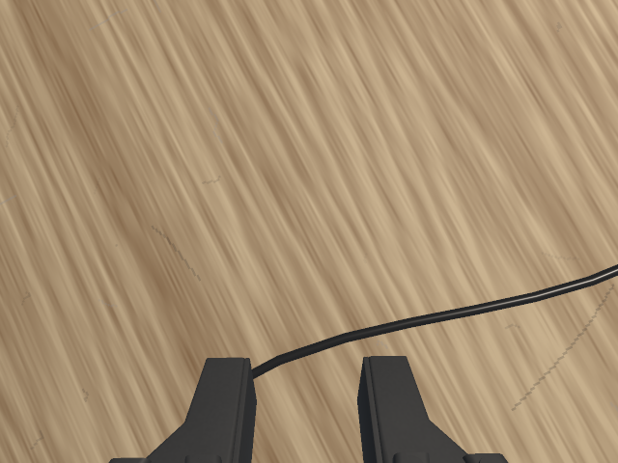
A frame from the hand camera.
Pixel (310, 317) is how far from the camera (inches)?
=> 5.4 inches
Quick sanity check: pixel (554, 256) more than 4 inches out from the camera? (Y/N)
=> Y
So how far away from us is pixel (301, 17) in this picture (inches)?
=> 5.6 inches
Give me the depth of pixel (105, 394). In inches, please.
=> 5.5 inches
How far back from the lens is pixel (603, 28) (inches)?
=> 5.4 inches
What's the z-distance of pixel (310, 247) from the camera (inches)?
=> 5.4 inches
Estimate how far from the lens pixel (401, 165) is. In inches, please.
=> 5.4 inches
